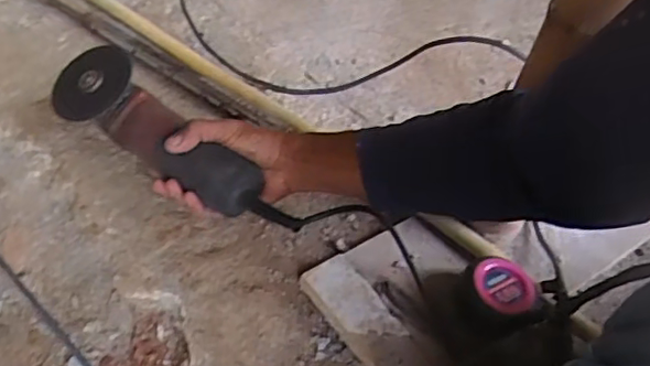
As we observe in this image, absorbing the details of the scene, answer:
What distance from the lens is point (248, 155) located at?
62.1 centimetres

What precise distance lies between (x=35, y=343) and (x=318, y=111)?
42.5 cm

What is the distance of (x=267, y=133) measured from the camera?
620 mm

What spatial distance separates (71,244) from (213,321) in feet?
0.645

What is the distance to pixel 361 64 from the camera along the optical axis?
0.873 m

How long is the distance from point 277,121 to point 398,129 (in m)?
0.233

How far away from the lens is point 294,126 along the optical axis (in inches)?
30.57

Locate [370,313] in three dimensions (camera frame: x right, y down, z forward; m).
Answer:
(0.041, 0.122, 0.612)

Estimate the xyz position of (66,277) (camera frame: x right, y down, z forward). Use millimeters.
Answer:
(-281, 102, 673)

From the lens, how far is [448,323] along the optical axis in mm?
631

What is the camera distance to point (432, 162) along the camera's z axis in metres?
0.507

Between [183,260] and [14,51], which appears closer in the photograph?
[183,260]

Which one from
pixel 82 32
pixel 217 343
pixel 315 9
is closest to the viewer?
pixel 217 343

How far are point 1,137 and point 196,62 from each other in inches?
10.33

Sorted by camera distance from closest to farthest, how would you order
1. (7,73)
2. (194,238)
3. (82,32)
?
1. (194,238)
2. (7,73)
3. (82,32)

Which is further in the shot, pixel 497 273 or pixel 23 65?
pixel 23 65

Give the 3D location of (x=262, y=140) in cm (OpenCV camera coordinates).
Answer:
(-6.1, -4.1, 61.8)

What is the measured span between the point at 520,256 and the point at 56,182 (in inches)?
19.84

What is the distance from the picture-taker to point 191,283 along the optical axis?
24.56 inches

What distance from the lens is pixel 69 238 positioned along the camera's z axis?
67.9 centimetres

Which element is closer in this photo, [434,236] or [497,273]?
[497,273]

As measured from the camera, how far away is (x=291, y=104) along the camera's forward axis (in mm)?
815

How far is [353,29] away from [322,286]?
1.454 feet
